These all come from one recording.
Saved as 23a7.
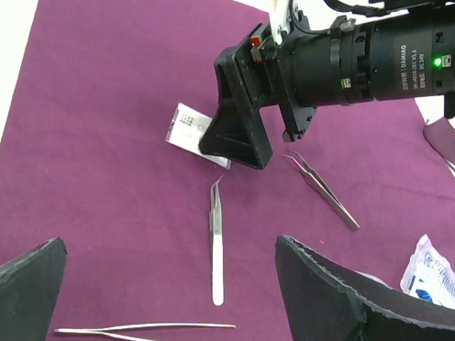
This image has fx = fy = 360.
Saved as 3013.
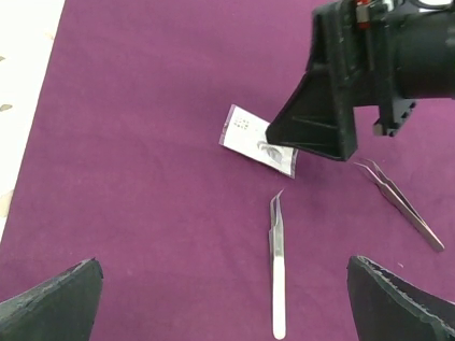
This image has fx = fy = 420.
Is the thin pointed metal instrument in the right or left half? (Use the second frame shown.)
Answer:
right
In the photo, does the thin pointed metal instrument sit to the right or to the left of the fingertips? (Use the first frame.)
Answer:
left
